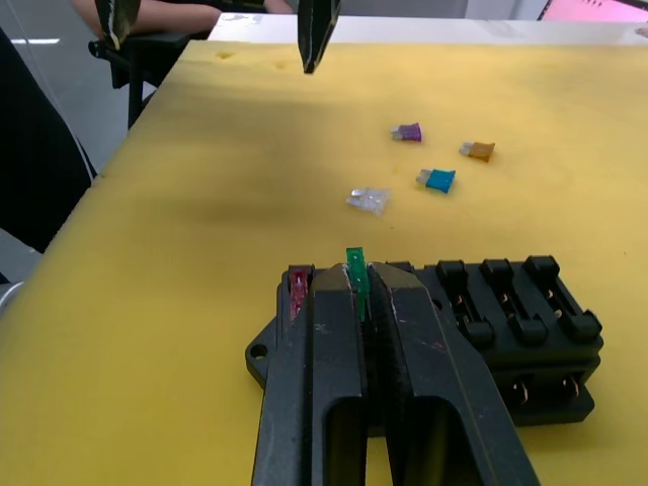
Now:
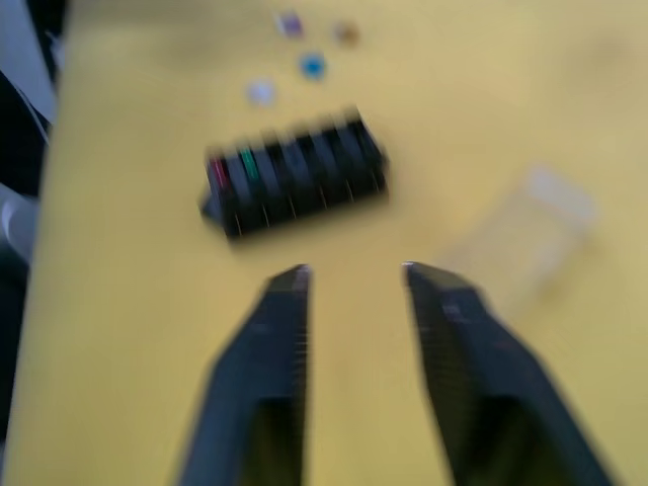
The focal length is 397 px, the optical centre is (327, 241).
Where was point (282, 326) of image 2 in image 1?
on the gripper
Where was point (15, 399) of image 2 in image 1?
out of view
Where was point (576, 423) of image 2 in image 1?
on the gripper
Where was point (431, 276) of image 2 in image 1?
on the gripper
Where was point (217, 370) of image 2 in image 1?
on the gripper
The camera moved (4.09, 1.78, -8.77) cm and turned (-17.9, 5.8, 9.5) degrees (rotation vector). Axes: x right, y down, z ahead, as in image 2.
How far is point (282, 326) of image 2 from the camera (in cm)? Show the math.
Match in image 1: it moves with the camera, so can't triangulate
Depth ≈ 6.9 cm
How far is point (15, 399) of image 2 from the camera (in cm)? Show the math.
Match in image 1: out of view, so can't triangulate
Depth ≈ 17.5 cm
